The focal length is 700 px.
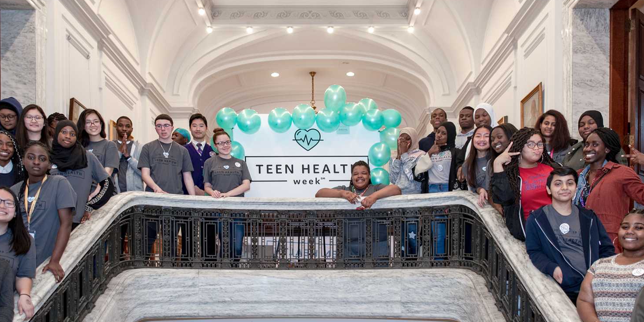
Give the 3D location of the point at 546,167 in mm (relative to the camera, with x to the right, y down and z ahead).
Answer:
(1525, 42, 4769)

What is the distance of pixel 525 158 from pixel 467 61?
9244 millimetres

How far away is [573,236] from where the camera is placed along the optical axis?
413cm

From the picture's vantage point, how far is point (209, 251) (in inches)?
259

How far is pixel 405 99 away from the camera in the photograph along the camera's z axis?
62.8ft

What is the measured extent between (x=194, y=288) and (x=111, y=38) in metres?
5.87

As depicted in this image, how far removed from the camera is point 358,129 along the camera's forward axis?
12.3 metres

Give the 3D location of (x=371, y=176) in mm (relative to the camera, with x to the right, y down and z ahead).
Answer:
(841, 267, 11873)

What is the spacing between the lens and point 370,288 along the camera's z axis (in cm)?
628

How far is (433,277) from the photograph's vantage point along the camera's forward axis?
6115 mm

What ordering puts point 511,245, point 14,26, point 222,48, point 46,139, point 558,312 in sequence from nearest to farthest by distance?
point 558,312 < point 511,245 < point 46,139 < point 14,26 < point 222,48

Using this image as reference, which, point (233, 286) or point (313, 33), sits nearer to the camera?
point (233, 286)

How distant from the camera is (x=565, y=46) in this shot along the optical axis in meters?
8.14

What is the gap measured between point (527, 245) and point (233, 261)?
3.07 m

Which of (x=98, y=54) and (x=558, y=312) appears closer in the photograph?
(x=558, y=312)

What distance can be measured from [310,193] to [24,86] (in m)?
5.31

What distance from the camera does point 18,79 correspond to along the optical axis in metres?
7.71

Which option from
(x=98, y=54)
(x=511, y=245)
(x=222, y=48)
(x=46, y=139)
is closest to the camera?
(x=511, y=245)

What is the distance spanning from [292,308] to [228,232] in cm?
93

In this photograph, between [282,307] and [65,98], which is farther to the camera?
[65,98]

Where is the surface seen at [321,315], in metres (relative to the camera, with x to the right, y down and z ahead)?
(-0.01, 1.40, 6.37)

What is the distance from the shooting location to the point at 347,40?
1526 centimetres

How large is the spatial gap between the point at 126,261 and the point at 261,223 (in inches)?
49.9
